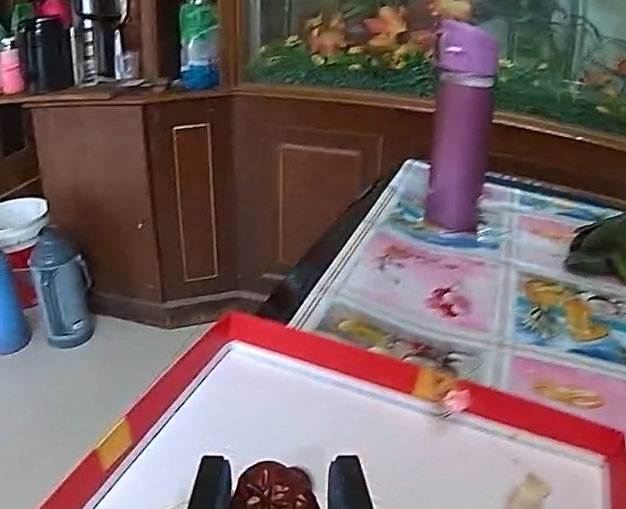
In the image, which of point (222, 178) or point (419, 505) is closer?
point (419, 505)

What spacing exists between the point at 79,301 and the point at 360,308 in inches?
53.79

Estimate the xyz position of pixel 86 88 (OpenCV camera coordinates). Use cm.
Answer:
(-64.8, -50.5, 149.6)

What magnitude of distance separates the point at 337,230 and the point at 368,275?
0.119 metres

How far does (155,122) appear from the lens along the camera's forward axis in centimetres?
143.7

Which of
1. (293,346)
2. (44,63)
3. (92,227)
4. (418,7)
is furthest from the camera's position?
(92,227)

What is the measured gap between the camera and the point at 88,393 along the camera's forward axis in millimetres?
1420

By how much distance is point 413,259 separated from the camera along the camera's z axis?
1.735 feet

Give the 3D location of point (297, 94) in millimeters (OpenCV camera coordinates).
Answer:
(-37, -421, 1429)

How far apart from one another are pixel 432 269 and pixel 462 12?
1.014 m

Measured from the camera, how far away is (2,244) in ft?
5.104

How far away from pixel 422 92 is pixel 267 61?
1.422ft

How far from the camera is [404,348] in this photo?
1.301 feet

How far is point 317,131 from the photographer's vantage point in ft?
4.810

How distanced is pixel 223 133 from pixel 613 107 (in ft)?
3.483

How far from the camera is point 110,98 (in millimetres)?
1402

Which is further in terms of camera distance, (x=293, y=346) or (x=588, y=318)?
(x=588, y=318)

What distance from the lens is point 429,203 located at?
2.009ft

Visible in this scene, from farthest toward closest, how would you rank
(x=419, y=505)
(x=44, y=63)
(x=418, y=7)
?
(x=44, y=63) > (x=418, y=7) > (x=419, y=505)

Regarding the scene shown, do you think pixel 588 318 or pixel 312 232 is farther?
pixel 312 232

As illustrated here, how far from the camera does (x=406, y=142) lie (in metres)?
1.408

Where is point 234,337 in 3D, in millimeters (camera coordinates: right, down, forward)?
(-50, 53, 354)

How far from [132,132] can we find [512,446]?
135.2 centimetres
